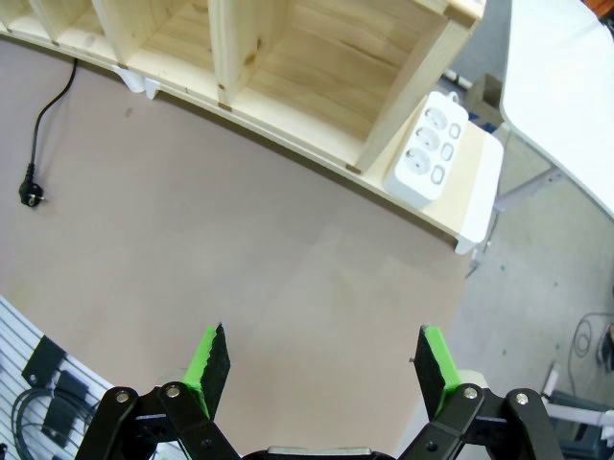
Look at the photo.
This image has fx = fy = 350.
Any idea how far the spot at pixel (482,223) is from the spot at pixel (46,389)? (Unit: inches) Round it. Write numbers in words.
Thirty-one inches.
Give me the depth of the spot at pixel (262,218). (Unit: inches) Round it. Write numbers in words.
Nineteen inches.
How much is the distance from the spot at pixel (262,218) to the spot at pixel (519,254)? (Unit: inches) Round it. Write numbers in words.
Sixty-two inches.
Pick the farther one: the spot at pixel (547,343) or the spot at pixel (46,389).
The spot at pixel (547,343).
Determine whether the spot at pixel (519,254) is positioned farther from the camera than the spot at pixel (184,301). (yes/no)
Yes.
